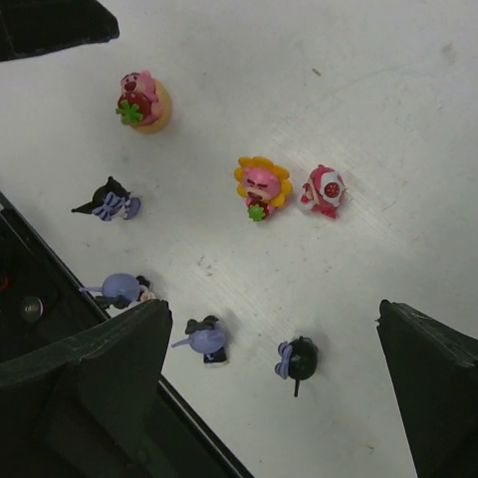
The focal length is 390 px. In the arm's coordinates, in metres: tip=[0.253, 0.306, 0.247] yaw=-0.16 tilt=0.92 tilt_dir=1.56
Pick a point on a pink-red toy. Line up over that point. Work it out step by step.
Pink-red toy: at (323, 191)
Where the gripper would land: (320, 265)
Gap right in the image: about 0.008 m
Gap up in the image: about 0.065 m
Image right, in the arm's axes = (cos(yaw), sin(yaw)) = (cos(-0.16), sin(-0.16)) = (0.987, -0.159)
Image up, in the arm's axes = (-sin(yaw), cos(yaw)) = (0.159, 0.987)
Move = gap right * image right + gap up * image up = 0.008 * (0.987, -0.159) + 0.065 * (0.159, 0.987) = (0.018, 0.063) m
Target = tip + move = (0.253, 0.306) + (0.018, 0.063) = (0.271, 0.369) m
Distance to move = sqrt(0.018^2 + 0.063^2) = 0.066 m
Lined up before the move (within 0.02 m)? 0.066 >= 0.02, so no
